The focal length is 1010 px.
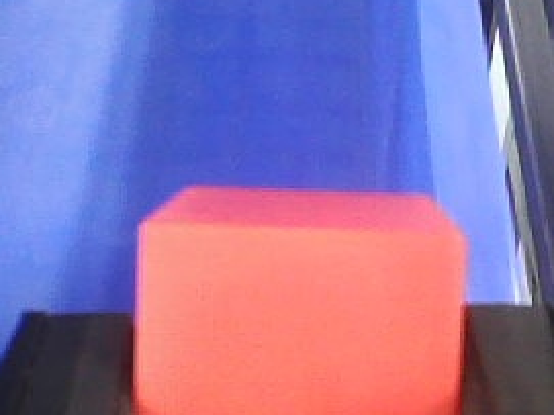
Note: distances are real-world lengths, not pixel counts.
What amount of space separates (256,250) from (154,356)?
0.59 inches

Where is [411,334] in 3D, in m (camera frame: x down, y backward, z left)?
(0.013, -0.103, -0.014)

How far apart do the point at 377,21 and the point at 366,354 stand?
42.8cm

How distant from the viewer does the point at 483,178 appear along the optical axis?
24.4 cm

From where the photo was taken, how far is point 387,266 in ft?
0.328

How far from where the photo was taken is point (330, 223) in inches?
4.04

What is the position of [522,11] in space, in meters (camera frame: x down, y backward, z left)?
(-0.107, -0.544, -0.135)

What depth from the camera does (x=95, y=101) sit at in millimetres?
486

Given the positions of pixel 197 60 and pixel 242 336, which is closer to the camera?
pixel 242 336

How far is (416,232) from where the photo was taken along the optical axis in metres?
0.099

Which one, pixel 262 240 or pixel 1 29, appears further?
pixel 1 29

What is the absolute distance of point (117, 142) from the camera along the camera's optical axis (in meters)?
0.471

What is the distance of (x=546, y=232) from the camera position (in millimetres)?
484

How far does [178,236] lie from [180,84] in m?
0.399

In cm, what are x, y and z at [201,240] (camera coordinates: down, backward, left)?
(0.3, -9.9, 0.7)

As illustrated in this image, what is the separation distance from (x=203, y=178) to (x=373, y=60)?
10.9cm

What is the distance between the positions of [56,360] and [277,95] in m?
0.393

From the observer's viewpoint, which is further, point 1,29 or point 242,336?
point 1,29

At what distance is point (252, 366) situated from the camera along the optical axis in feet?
0.342

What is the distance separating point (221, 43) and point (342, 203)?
1.305 ft

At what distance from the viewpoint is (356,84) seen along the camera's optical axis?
0.490m
